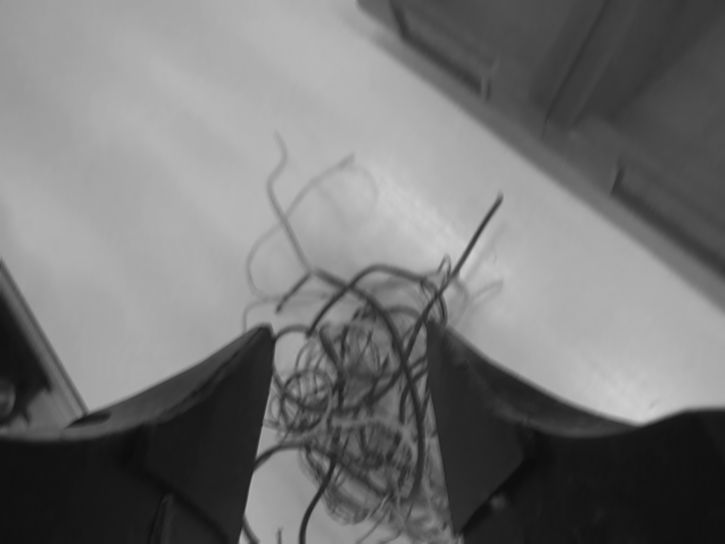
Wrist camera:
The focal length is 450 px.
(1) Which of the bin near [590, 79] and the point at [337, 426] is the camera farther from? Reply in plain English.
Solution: Out of the bin near [590, 79] and the point at [337, 426], the one further from the camera is the point at [337, 426].
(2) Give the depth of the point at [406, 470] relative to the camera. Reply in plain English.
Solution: The point at [406, 470] is at a depth of 0.248 m.
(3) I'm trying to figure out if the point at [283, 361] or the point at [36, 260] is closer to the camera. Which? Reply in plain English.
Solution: Between the point at [283, 361] and the point at [36, 260], the one more in the foreground is the point at [283, 361].
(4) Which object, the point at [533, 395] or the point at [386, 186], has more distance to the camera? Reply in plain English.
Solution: Of the point at [533, 395] and the point at [386, 186], the one farther from the camera is the point at [386, 186].
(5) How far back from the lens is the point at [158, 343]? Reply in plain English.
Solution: Looking through the camera, the point at [158, 343] is about 0.337 m away.
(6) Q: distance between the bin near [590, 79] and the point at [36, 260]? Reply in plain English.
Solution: distance from the bin near [590, 79] to the point at [36, 260] is roughly 0.442 m
